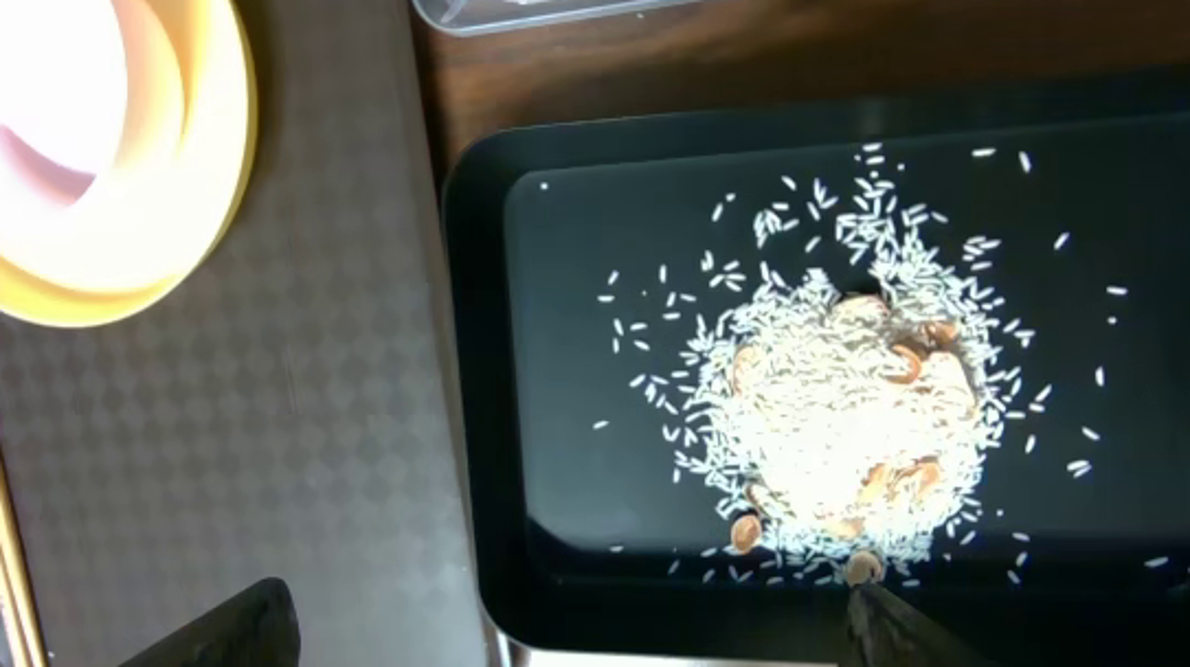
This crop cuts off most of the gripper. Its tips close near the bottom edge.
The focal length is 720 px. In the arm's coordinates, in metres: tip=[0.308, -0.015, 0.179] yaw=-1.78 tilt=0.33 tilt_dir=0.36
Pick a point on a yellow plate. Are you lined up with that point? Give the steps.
Yellow plate: pixel (71, 303)
Spot straight below the gripper: (649, 401)
Error right in the image ≈ -0.252 m
Error up in the image ≈ 0.036 m
Image right, in the arm's axes = (cos(yaw), sin(yaw)) = (cos(-1.78), sin(-1.78)) = (-0.208, -0.978)
Image up, in the arm's axes = (-sin(yaw), cos(yaw)) = (0.978, -0.208)
Move = error right · image right + error up · image up = -0.252 · (-0.208, -0.978) + 0.036 · (0.978, -0.208) = (0.088, 0.239) m
Target = tip + move = (0.308, -0.015) + (0.088, 0.239) = (0.396, 0.224) m
Length of the move = √(0.088² + 0.239²) = 0.255 m
Lined up (within 0.02 m)? 0.255 ≥ 0.02, so no
